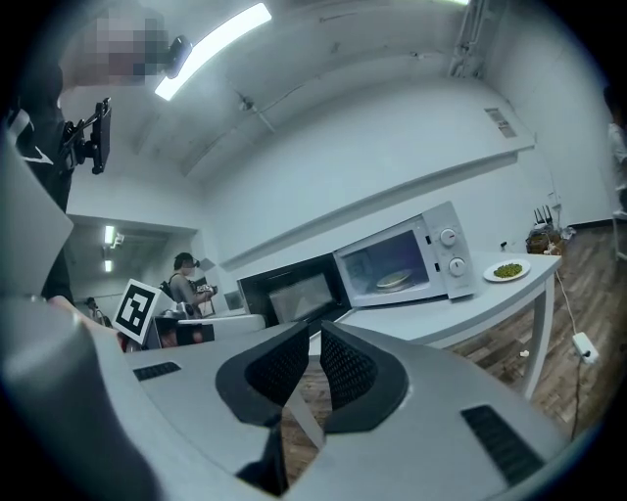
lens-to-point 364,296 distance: 0.53 m
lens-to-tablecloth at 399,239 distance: No tablecloth in view
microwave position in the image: 402,257
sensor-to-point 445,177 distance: 1.29 m
